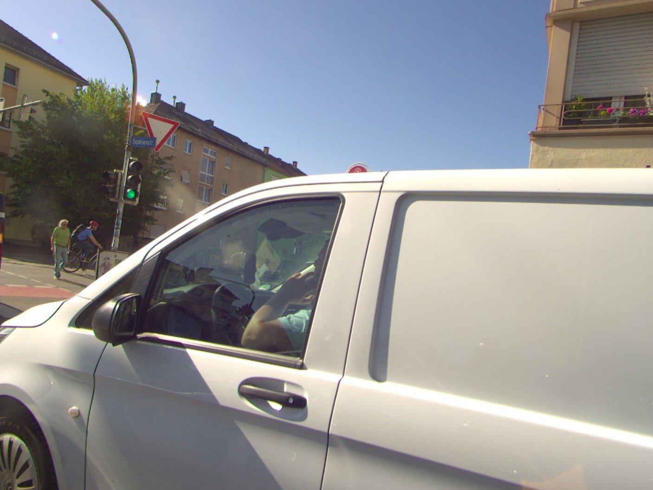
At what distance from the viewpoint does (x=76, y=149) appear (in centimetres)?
2556

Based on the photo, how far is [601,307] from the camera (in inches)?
53.0

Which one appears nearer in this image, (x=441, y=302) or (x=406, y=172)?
(x=406, y=172)

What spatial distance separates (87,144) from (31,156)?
11.2 feet

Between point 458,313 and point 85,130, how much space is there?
29.0 meters

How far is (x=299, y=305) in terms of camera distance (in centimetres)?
320

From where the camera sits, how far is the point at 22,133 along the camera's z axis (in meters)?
25.7

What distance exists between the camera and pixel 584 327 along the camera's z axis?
136 cm

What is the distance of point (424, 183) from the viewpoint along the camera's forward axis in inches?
50.4

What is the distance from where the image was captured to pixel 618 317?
1.32m

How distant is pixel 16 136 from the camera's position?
28.9 metres

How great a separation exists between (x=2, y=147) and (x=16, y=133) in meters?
1.30

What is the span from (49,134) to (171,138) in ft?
71.2

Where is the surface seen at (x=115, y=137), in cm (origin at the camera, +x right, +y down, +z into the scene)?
(-1321, -647, 2788)

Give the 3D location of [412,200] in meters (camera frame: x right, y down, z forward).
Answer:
(0.23, -0.12, 1.29)

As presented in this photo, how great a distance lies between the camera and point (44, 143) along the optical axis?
85.2ft

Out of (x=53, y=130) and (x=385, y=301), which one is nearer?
(x=385, y=301)

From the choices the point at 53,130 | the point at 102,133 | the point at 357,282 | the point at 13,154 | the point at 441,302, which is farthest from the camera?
the point at 13,154

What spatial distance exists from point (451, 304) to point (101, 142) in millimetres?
31143

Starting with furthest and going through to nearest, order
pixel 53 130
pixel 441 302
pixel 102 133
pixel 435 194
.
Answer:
pixel 102 133, pixel 53 130, pixel 441 302, pixel 435 194

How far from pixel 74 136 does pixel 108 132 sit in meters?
1.88

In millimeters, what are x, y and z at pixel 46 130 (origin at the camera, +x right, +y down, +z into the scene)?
(-16115, -6336, 25348)

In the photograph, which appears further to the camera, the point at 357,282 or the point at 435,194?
the point at 357,282
